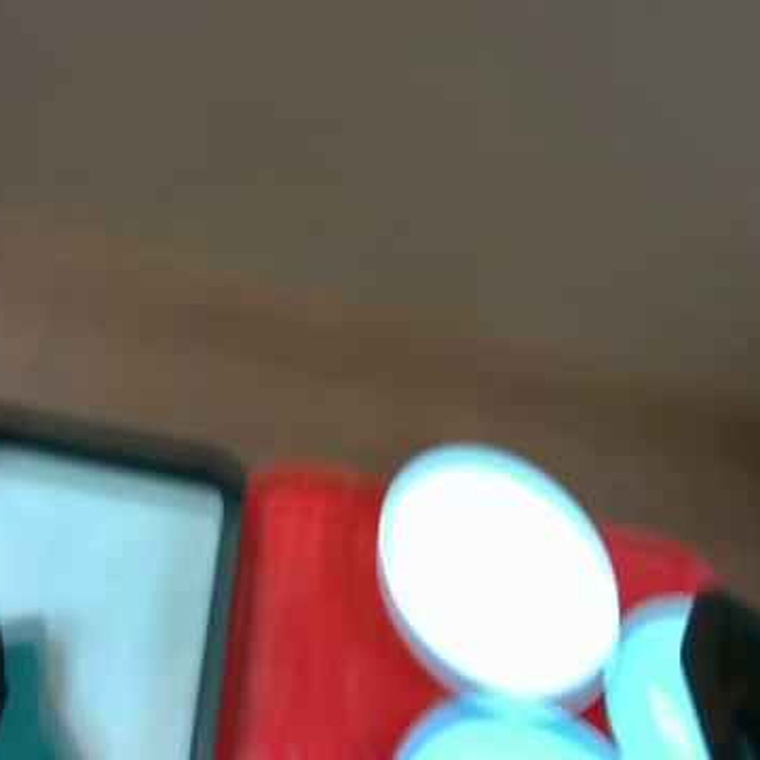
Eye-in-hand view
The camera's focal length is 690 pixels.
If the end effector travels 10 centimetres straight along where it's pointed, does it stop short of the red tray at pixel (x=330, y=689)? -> Yes.
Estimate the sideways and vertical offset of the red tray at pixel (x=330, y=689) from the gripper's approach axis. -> Left by 0.8 centimetres / down by 27.5 centimetres.
